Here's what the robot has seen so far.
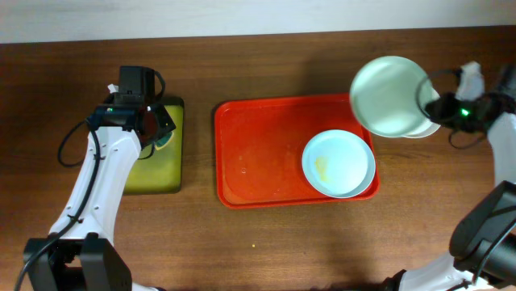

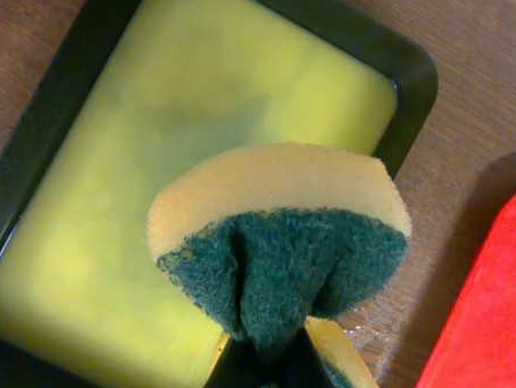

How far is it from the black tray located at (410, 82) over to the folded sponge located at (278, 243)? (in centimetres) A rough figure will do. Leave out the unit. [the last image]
19
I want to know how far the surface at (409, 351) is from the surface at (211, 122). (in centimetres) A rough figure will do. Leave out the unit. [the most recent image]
20
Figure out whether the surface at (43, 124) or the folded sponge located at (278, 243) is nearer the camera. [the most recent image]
folded sponge located at (278, 243)
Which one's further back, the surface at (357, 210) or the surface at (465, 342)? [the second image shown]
surface at (465, 342)
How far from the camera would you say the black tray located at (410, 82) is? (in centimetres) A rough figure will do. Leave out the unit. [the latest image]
22
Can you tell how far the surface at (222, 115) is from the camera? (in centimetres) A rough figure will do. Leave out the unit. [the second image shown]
24
